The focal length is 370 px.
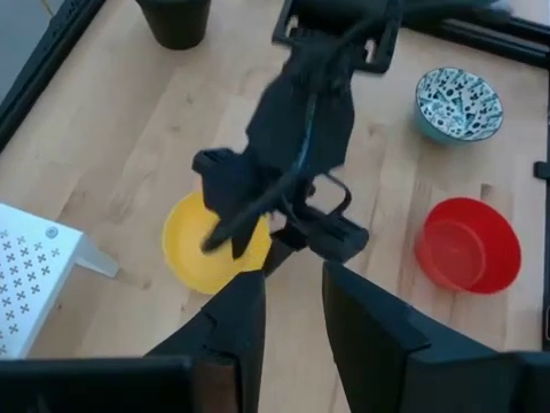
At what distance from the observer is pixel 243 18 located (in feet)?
2.02

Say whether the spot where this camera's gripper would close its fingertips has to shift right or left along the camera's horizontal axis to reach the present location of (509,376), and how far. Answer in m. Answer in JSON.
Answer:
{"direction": "right", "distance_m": 0.019}

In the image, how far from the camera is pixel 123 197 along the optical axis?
0.47 m

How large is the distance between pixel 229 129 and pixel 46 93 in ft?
0.89

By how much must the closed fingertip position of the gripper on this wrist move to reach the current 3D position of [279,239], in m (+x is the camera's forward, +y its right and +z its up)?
(0.233, -0.001, -0.010)

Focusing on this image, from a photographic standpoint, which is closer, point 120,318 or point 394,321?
point 394,321

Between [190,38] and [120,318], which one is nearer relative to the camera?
[120,318]

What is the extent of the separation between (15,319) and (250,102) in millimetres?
402

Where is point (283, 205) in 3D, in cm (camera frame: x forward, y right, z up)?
(30.2, 0.6, 0.0)

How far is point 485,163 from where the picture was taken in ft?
1.84

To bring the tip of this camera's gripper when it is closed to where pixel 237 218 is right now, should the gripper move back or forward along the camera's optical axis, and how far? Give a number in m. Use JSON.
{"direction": "forward", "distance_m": 0.181}

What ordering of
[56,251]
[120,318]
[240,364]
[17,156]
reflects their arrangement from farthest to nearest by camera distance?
[17,156] > [120,318] > [56,251] > [240,364]

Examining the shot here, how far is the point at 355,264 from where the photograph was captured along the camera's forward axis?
477 mm

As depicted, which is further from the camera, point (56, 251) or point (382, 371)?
point (56, 251)

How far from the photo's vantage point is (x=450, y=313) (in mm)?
469

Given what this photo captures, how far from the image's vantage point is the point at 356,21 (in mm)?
270

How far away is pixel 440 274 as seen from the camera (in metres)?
0.45

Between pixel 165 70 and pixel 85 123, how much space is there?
0.14 metres

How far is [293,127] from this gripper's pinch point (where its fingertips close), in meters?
0.15

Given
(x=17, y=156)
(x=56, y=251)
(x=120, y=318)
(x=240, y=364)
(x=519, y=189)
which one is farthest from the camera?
(x=519, y=189)

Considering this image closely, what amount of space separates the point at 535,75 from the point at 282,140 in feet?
2.00

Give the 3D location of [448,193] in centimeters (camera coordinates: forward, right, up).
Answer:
(53.3, 24.3, 1.8)

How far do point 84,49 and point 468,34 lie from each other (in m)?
0.63

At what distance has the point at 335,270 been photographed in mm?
101

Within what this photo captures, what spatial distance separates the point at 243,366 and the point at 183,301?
39.4cm

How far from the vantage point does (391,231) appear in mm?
501

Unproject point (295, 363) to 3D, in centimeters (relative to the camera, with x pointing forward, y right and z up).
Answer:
(42.5, 2.3, -18.0)
